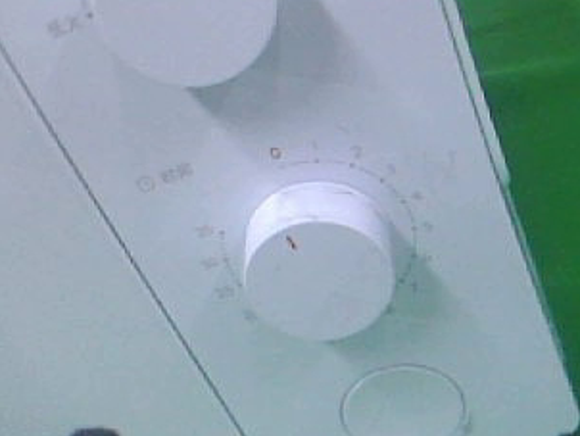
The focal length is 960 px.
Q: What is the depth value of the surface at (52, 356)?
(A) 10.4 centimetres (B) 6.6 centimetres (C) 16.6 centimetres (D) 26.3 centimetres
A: D
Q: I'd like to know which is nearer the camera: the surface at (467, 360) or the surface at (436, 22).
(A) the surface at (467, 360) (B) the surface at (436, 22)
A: B
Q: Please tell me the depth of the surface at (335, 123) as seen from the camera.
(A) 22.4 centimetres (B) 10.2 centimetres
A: A
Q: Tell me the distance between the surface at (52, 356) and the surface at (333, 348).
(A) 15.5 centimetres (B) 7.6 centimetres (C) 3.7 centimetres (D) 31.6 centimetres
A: B
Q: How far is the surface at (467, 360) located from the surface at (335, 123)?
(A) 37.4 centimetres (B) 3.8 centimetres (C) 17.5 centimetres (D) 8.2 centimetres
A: D
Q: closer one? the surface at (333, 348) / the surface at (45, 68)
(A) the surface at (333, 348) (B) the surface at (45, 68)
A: B
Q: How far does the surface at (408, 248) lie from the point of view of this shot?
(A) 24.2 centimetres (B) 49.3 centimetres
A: A
